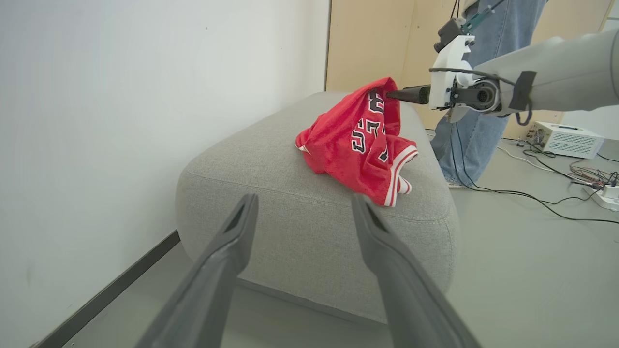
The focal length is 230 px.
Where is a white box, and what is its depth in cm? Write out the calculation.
Location: (566, 137)
Opposite edges: (563, 156), (567, 125)
Apparent size = √((567 − 563)² + (156 − 125)²) = 31 px
Physical size ≈ 20.7 cm
Distance from the camera = focal length × physical size / apparent size = 230 × 20.7 / 31 = 153.6 cm
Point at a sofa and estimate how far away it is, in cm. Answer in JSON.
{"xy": [300, 241], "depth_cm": 40.5}
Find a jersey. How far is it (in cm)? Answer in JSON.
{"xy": [348, 149], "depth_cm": 36.6}
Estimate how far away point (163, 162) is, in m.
0.64
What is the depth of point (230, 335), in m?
0.49
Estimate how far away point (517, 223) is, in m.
0.89
